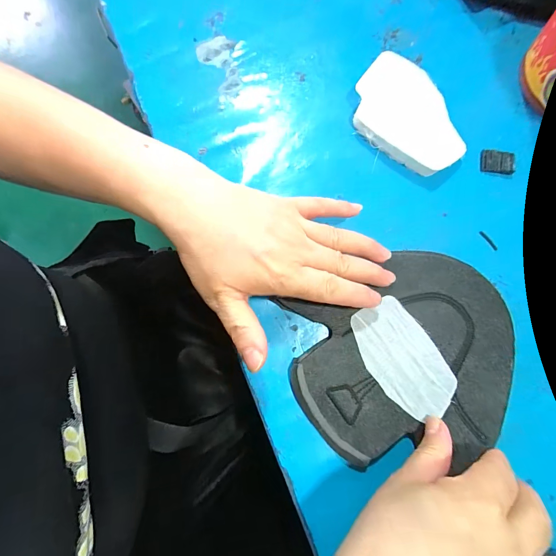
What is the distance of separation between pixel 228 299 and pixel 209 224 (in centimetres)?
5.0

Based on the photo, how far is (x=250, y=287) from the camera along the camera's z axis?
0.702 ft

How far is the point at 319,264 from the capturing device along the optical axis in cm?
22.6

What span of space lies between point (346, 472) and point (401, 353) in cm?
9.9

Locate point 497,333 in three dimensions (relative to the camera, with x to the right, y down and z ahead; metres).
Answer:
(0.172, 0.043, 0.253)

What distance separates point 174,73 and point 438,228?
10.84 inches

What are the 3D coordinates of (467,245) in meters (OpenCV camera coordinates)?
(0.159, -0.027, 0.271)

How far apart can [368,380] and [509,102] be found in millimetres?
289

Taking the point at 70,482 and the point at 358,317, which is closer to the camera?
the point at 70,482

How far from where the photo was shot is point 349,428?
0.236 m

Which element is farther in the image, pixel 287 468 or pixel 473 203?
pixel 473 203

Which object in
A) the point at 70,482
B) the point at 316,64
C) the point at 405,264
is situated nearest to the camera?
the point at 70,482

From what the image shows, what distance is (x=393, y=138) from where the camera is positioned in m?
0.277

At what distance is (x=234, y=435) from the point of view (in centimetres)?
34.0

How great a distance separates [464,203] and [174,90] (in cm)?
27.6

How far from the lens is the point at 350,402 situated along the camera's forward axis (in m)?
0.238

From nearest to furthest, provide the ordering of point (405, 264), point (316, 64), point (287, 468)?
point (287, 468) < point (405, 264) < point (316, 64)

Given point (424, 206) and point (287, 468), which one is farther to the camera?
point (424, 206)

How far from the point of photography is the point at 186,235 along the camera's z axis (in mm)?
203

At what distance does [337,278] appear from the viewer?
0.744ft

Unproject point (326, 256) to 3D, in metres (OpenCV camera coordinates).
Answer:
(0.034, -0.015, 0.229)

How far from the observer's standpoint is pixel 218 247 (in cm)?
20.4

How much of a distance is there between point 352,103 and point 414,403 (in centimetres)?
25.8
